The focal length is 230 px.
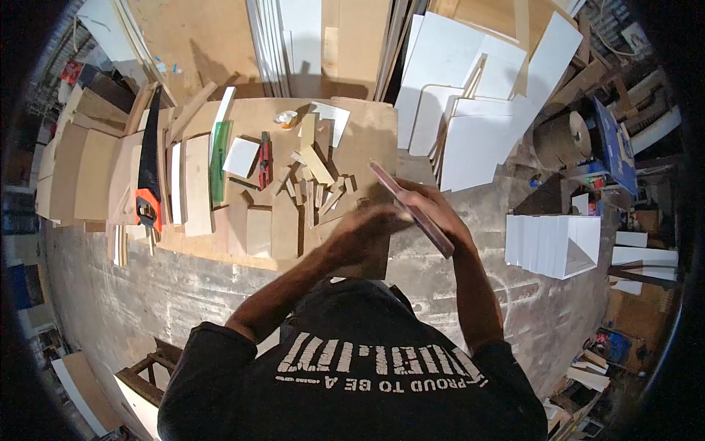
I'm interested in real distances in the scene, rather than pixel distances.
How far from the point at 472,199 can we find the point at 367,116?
120.0 cm

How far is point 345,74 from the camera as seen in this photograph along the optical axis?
103.5cm

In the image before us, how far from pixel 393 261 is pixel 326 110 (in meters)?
1.100

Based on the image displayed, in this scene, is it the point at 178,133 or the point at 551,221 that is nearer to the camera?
the point at 178,133

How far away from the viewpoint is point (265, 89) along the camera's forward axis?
1127mm

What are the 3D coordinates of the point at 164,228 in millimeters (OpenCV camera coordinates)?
(-620, 48, 569)

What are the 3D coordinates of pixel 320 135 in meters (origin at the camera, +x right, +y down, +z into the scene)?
(-0.084, -0.225, 0.619)

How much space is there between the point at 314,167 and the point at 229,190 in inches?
10.58

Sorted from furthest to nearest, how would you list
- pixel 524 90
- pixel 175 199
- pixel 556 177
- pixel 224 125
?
pixel 556 177 → pixel 524 90 → pixel 224 125 → pixel 175 199

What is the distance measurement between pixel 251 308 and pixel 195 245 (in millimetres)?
441

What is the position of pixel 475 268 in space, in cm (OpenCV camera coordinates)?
(21.4, 9.2, 33.5)

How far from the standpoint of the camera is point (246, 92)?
110.9cm

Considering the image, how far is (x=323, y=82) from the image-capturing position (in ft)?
3.638

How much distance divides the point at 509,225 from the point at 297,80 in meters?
1.751

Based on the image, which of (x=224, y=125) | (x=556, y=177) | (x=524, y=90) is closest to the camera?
(x=224, y=125)

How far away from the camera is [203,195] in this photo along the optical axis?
0.575 meters

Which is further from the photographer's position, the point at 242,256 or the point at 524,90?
the point at 524,90

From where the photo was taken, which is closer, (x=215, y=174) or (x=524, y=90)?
(x=215, y=174)

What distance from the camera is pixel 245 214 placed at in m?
0.603

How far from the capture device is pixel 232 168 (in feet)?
1.947

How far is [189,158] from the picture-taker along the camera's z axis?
0.573m

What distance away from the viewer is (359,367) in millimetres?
213

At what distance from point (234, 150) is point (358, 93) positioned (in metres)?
0.816
